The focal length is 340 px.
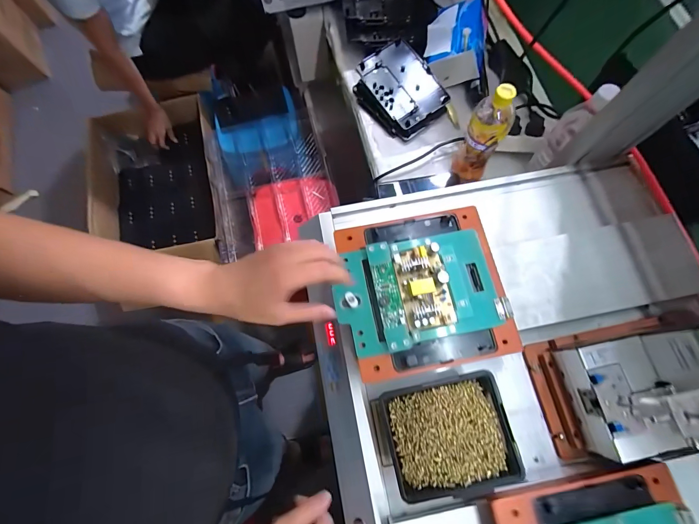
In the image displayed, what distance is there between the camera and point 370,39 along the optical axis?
76.1 cm

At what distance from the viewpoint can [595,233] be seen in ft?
1.625

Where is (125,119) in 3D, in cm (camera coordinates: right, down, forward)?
(-82.7, -52.6, 125.4)

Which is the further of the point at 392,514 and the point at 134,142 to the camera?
the point at 134,142

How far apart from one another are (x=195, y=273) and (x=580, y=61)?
1385 millimetres

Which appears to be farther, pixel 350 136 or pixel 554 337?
pixel 350 136

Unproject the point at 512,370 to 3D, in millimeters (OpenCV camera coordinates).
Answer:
(224, 150, 466)

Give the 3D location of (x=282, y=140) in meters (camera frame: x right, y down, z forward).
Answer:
(-0.216, -0.391, 1.094)

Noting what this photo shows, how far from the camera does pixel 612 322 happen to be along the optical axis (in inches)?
18.87

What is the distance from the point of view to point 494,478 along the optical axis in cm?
37.8

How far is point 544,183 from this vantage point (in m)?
0.541

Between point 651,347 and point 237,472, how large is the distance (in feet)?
1.856

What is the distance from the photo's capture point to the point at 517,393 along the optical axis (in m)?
0.459

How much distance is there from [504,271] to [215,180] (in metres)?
0.884

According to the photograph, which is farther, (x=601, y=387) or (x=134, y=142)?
(x=134, y=142)

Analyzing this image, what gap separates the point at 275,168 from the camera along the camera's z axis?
109.1 cm

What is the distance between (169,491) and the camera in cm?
29.3

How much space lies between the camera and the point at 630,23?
1.011 meters

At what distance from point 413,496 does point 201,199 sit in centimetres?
126.0

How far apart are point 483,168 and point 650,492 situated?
0.523 meters

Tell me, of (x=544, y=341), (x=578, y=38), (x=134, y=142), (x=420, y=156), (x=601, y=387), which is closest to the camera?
(x=601, y=387)

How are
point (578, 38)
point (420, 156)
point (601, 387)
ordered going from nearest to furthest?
point (601, 387) < point (420, 156) < point (578, 38)

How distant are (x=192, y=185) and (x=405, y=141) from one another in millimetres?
946
